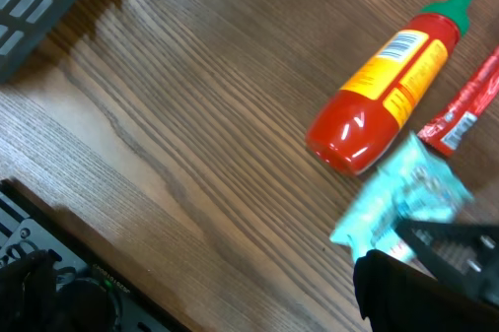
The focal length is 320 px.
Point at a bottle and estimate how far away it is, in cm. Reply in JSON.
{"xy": [361, 119], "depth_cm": 25.0}
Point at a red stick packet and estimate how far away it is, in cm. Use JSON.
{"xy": [442, 133], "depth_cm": 28.9}
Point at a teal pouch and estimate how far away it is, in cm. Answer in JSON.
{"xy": [416, 190], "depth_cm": 27.8}
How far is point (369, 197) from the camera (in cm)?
28.5
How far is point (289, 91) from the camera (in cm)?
30.4
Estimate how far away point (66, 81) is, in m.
0.315
